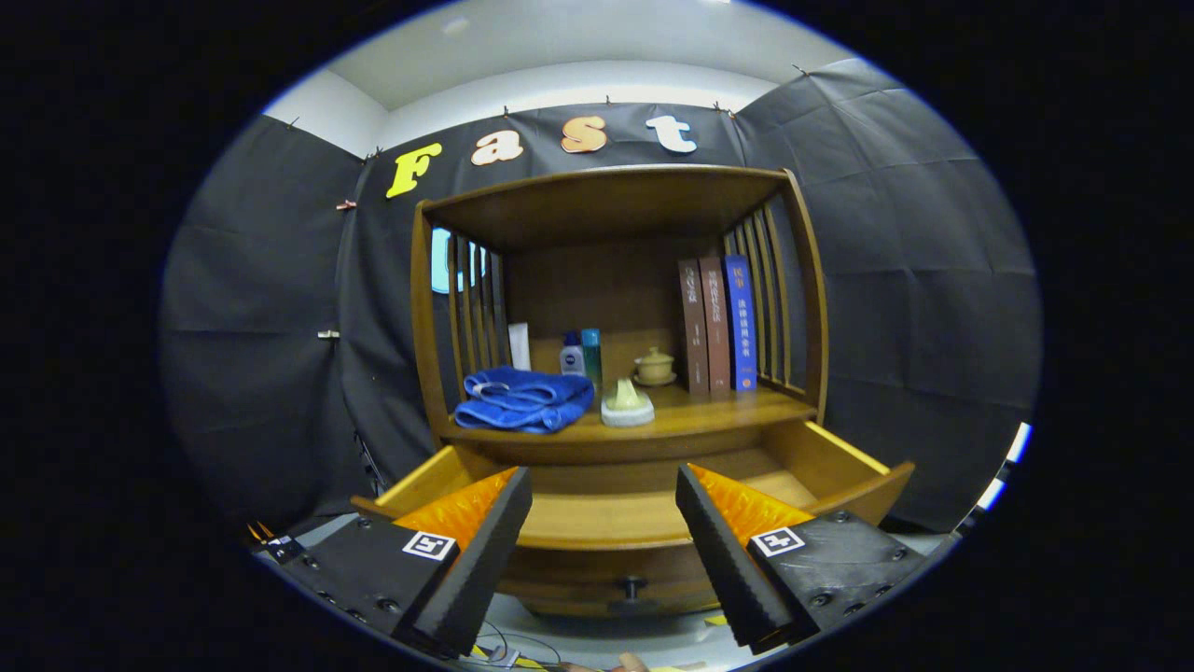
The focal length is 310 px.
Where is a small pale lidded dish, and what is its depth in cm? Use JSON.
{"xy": [627, 405], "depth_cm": 40.4}
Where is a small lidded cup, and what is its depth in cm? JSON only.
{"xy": [654, 365], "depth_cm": 59.9}
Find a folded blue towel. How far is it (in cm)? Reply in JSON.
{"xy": [522, 399], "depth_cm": 42.4}
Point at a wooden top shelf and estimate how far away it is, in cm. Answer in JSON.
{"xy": [606, 192], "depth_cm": 39.5}
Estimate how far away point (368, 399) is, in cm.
100.9
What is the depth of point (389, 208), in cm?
97.7
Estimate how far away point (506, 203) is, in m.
0.394
